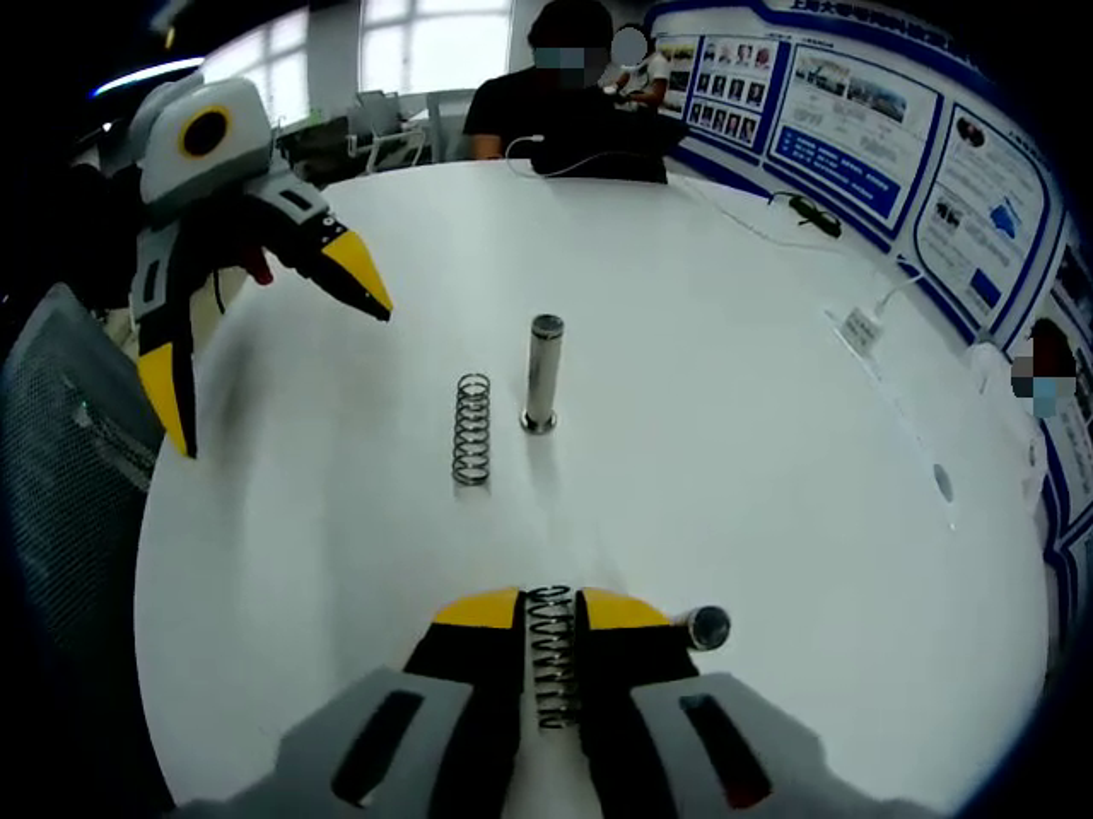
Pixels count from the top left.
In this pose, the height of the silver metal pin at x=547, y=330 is 5.8 centimetres.
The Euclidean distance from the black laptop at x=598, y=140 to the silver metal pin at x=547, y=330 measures 49.1 centimetres.
